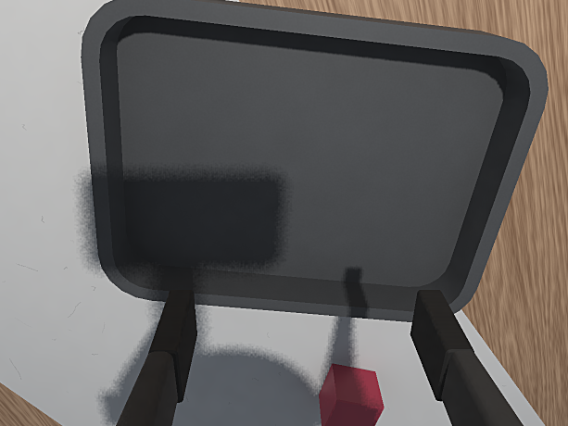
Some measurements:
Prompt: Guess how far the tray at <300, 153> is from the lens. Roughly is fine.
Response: Roughly 8 inches.

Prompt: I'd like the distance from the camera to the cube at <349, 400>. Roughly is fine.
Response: About 10 inches.

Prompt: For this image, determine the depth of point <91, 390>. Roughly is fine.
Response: Its depth is about 11 inches.

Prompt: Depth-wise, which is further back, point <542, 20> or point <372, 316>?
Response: point <372, 316>

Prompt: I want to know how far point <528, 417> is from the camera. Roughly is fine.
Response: Roughly 12 inches.

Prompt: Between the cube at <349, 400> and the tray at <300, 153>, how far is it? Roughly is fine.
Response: I get 5 inches.

